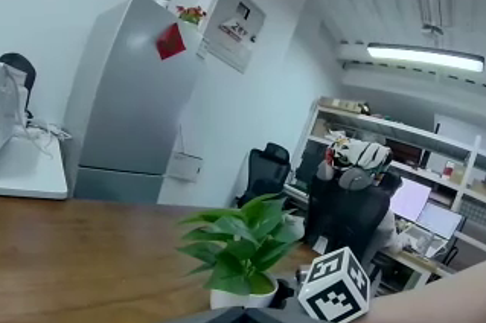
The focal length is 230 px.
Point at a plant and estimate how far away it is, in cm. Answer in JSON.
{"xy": [236, 244], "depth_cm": 28.2}
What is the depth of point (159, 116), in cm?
116.4
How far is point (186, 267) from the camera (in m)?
0.454
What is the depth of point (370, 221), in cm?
113.3
